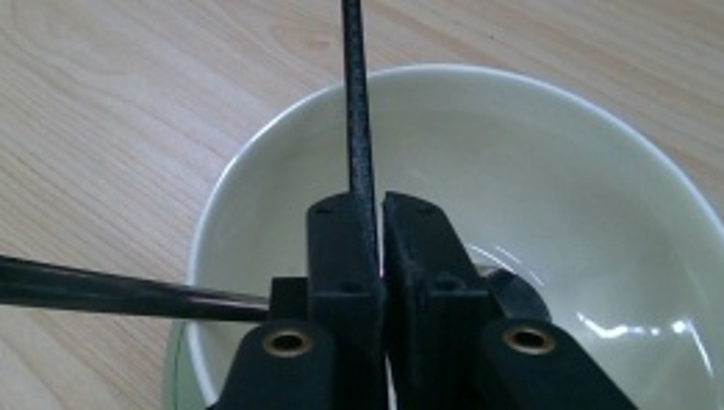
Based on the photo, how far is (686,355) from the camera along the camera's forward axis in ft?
0.468

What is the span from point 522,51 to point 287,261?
16.3cm

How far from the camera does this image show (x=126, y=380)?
183 mm

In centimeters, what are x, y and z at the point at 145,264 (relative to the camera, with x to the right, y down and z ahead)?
(-7.5, 2.1, 20.4)

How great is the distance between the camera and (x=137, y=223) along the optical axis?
8.37 inches

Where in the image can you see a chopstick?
[350, 45]

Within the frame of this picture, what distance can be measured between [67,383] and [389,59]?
17.7cm

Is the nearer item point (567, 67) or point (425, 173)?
point (425, 173)

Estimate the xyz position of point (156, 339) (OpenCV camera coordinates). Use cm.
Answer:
(-6.6, 4.4, 19.1)

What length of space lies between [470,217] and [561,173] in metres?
0.032

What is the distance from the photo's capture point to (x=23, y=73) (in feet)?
0.807

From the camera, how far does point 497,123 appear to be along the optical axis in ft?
0.557

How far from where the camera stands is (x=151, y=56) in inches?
10.04

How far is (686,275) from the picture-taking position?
0.147 meters

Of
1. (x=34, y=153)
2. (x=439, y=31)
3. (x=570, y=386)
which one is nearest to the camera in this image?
(x=570, y=386)

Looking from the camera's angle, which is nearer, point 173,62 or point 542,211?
point 542,211

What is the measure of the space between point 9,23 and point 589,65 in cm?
25.8

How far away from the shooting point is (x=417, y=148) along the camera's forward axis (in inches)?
6.93
